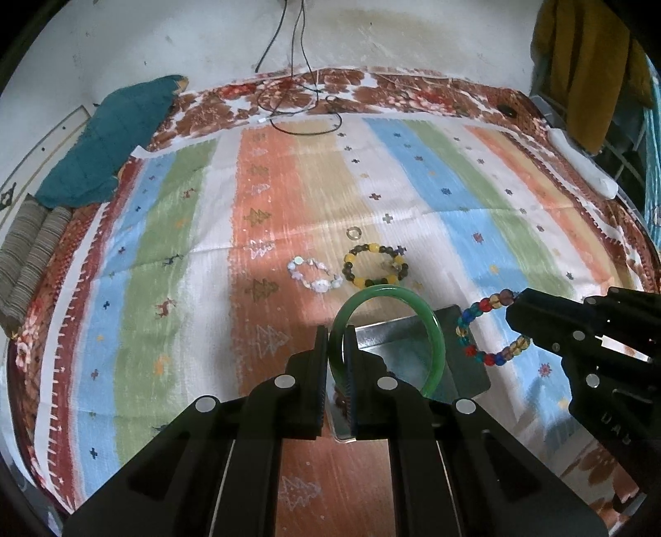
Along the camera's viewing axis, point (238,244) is 34.0 centimeters out.
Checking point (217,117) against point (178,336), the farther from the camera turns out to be point (217,117).
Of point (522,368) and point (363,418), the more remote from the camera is point (522,368).
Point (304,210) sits 38.3 centimeters from the camera.
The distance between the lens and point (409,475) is 4.2 centimeters.
